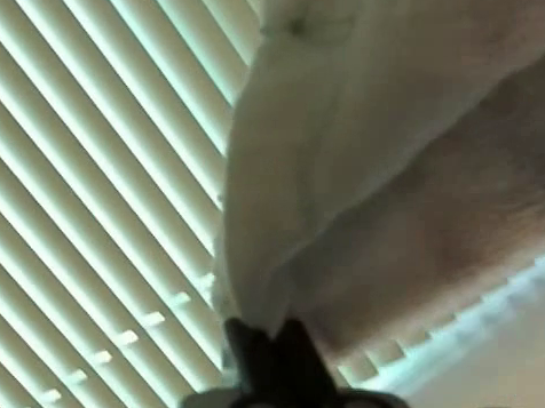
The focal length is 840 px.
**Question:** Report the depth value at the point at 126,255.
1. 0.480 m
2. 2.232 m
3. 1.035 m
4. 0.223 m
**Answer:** 1. 0.480 m

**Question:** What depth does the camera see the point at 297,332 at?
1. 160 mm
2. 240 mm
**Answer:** 1. 160 mm

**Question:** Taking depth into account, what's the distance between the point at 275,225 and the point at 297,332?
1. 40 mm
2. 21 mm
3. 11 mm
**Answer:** 2. 21 mm

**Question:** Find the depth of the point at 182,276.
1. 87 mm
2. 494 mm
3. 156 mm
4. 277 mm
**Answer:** 2. 494 mm

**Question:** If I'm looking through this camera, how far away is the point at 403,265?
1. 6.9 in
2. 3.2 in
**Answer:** 1. 6.9 in

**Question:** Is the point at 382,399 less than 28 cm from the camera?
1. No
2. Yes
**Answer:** 2. Yes

